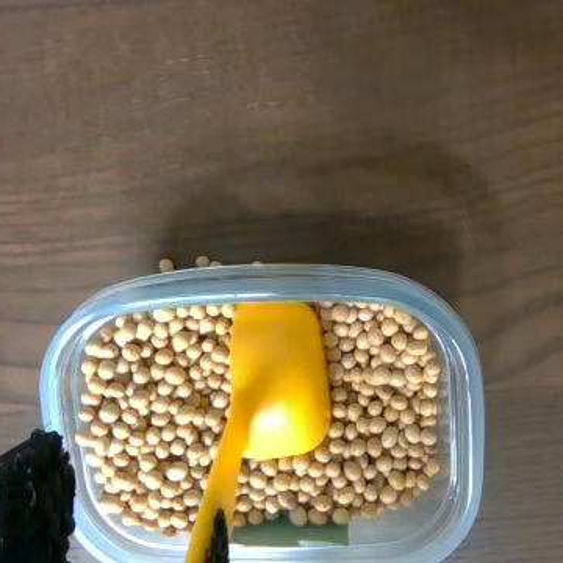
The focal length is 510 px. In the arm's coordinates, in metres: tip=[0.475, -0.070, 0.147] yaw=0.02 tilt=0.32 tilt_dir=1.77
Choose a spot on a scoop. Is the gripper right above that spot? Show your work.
Scoop: at (280, 396)
Spot straight below the gripper: (321, 338)
Offset right in the image ≈ -0.014 m
Offset up in the image ≈ -0.017 m
Image right, in the arm's axes = (cos(yaw), sin(yaw)) = (cos(0.02), sin(0.02)) = (1.000, 0.020)
Image up, in the arm's axes = (-sin(yaw), cos(yaw)) = (-0.020, 1.000)
Move = offset right * image right + offset up * image up = -0.014 * (1.000, 0.020) + (-0.017) * (-0.020, 1.000) = (-0.014, -0.017) m
New position = tip + move = (0.475, -0.070) + (-0.014, -0.017) = (0.461, -0.087) m
Length of the move = sqrt((-0.014)^2 + (-0.017)^2) = 0.022 m
Lined up (within 0.02 m)? 0.022 >= 0.02, so no
